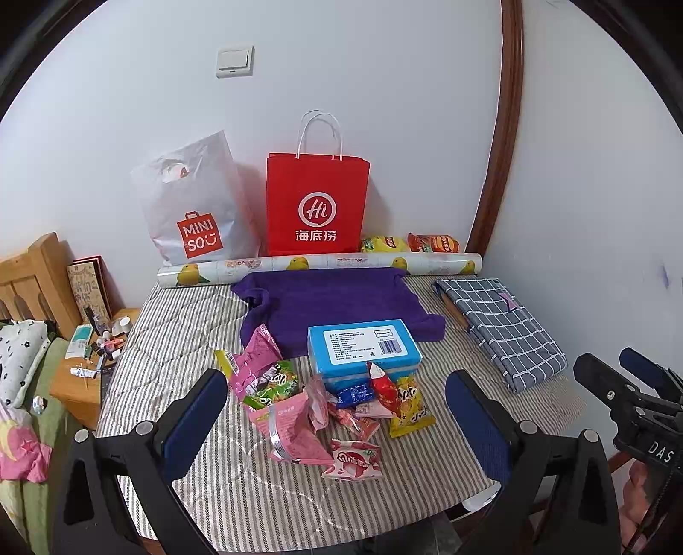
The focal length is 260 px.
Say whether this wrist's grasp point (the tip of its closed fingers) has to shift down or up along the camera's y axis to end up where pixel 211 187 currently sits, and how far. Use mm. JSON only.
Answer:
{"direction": "up", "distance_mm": 251}

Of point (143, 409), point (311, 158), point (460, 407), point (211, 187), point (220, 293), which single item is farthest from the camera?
point (220, 293)

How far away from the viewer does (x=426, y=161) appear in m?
0.660

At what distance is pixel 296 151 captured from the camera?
0.577m

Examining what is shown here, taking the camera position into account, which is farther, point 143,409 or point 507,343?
point 507,343

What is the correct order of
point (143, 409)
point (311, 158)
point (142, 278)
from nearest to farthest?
point (143, 409), point (311, 158), point (142, 278)

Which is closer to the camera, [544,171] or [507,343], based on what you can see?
[507,343]

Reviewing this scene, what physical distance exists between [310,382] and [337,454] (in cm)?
9.4

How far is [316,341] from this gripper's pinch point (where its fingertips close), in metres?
0.244

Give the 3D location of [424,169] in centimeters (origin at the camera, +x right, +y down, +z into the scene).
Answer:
(25.6, -37.4, 67.6)

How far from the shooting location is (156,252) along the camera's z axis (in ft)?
2.073

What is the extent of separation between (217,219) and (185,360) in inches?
11.59

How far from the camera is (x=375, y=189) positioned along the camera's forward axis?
688 millimetres

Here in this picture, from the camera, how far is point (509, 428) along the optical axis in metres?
0.063

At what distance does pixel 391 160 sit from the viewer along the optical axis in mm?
642

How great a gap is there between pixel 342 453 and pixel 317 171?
0.518 metres

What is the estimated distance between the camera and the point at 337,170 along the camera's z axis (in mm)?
523

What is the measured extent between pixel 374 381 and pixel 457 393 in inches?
9.32

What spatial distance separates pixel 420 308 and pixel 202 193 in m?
0.497

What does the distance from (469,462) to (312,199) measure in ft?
1.889

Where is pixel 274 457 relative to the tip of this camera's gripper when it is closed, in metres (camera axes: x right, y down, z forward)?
(-0.077, 0.163, 0.142)

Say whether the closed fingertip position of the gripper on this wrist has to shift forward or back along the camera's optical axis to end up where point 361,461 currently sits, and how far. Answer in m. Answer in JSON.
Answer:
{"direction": "forward", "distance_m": 0.141}

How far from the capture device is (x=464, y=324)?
0.521 meters

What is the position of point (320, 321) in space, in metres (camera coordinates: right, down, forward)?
(-0.031, 0.046, 0.489)

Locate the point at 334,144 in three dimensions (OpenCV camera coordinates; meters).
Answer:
(-0.007, -0.386, 0.589)

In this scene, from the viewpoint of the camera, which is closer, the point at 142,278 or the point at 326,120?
the point at 326,120

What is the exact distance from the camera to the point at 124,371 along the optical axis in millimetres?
325
